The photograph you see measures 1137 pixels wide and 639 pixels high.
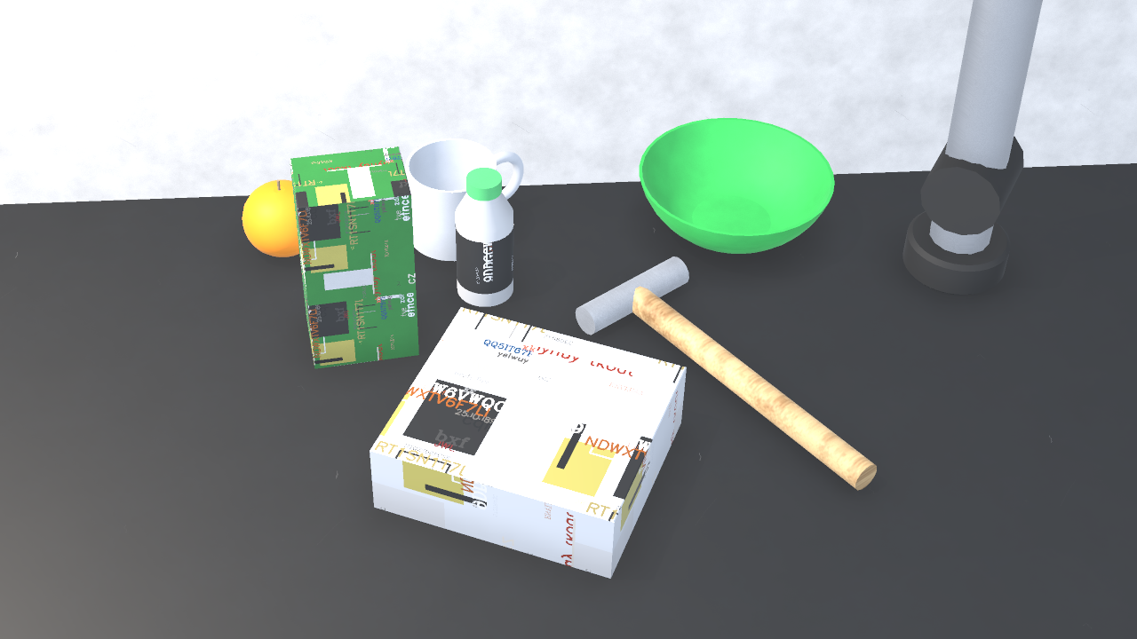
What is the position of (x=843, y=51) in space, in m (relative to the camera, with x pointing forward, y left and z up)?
(1.972, -0.319, 0.311)

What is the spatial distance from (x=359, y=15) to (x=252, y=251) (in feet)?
1.43

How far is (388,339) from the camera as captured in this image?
143.0 cm

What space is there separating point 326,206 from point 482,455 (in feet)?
0.76

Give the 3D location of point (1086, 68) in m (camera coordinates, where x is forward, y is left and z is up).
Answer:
(2.019, -0.617, 0.299)

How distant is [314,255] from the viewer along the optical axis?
1.35 meters

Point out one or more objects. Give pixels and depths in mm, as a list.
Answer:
- hammer [721, 365]: 1417 mm
- bottle [484, 240]: 1449 mm

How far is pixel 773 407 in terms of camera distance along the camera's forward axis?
138.3cm

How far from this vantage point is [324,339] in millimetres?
1414

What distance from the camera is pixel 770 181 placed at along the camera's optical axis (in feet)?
5.32

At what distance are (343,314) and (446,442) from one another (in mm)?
178

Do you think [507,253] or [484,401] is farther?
[507,253]

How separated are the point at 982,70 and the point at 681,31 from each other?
1.948 ft

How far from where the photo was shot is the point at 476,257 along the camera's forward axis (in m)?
1.46

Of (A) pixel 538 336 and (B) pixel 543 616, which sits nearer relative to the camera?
(B) pixel 543 616

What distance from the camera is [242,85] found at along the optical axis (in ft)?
6.33

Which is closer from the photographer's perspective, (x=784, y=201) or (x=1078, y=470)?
(x=1078, y=470)

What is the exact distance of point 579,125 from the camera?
2.01m
